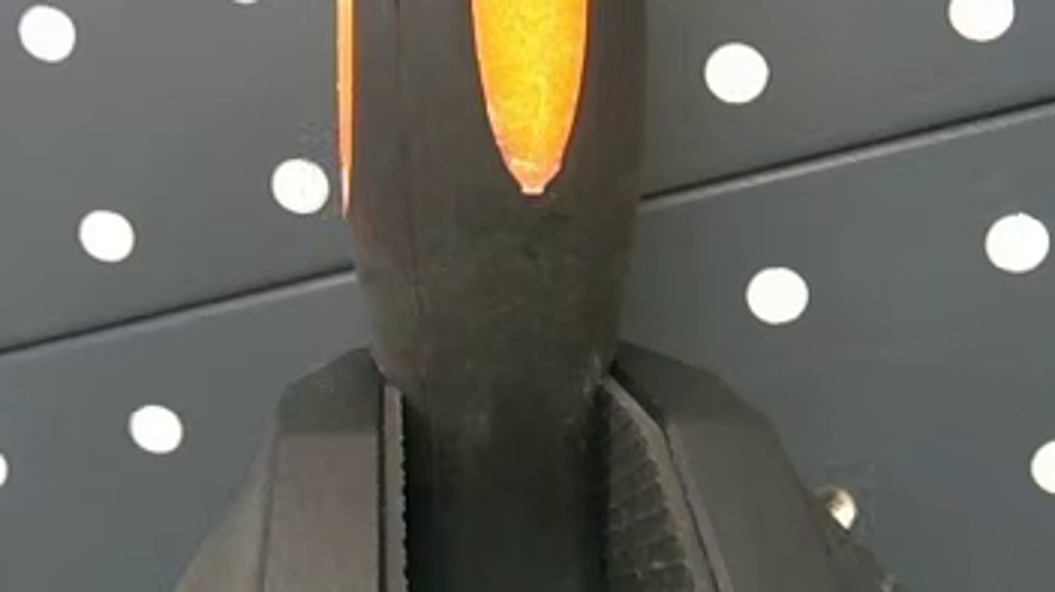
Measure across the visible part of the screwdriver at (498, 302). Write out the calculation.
Actual size ≈ 1.8 cm
Opposite edges: (368, 302), (617, 302)
Size in the image = 617 - 368 = 249 px
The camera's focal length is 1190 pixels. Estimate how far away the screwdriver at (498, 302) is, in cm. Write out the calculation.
Depth = focal length * actual size / size in the image = 1190 * 1.8 / 249 = 8.6 cm
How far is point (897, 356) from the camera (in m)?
0.127
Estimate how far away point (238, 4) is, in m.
0.133
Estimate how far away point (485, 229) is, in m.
0.080
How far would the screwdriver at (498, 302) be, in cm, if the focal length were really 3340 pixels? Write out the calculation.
Depth = focal length * actual size / size in the image = 3340 * 1.8 / 249 = 24.1 cm
